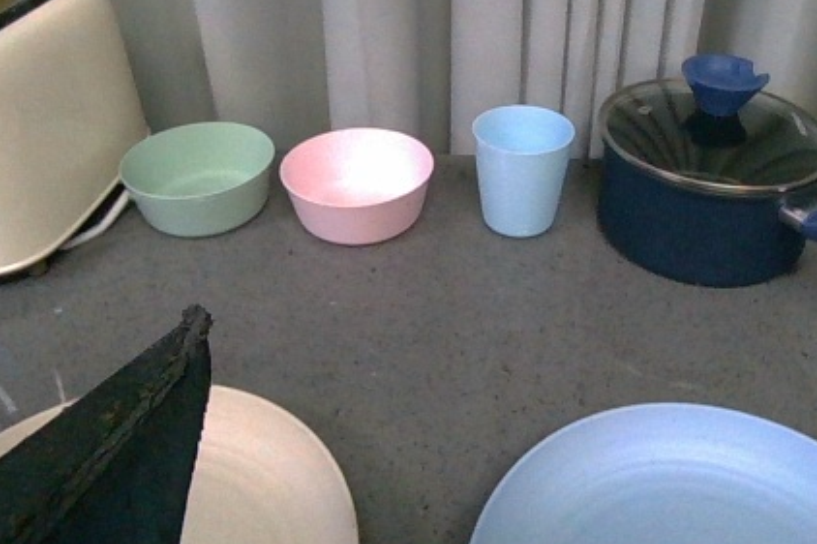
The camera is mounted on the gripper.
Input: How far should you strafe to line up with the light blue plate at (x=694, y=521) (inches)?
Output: 4.1 to the right
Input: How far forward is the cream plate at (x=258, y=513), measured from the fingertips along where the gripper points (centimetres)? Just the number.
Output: 16.0
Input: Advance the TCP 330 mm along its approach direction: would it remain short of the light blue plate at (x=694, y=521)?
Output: nope
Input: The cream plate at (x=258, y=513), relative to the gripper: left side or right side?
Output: left
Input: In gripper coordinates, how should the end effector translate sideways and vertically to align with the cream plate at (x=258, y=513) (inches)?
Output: 4.2 to the left, 10.1 down
